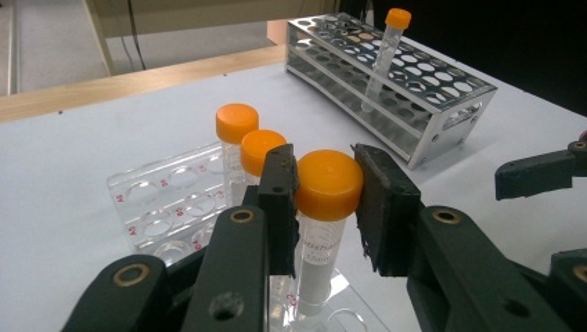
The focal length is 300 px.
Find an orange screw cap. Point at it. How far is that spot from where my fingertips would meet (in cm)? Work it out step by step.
Where the fingertips would meet: pixel (320, 171), depth ≈ 11.2 cm
Orange screw cap: pixel (237, 116), depth ≈ 14.4 cm
Forward = object depth - fingertip depth = 14.4 - 11.2 = 3.2 cm
Right of the fingertips ≈ -3.7 cm
Down from the fingertips ≈ -2.6 cm
Total distance = sqrt(forward^2 + right^2 + down^2) = sqrt(3.2^2 + (-3.7)^2 + (-2.6)^2) = 5.5 cm
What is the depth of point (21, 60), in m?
1.814
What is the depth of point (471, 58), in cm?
112.0
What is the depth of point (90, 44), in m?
2.060
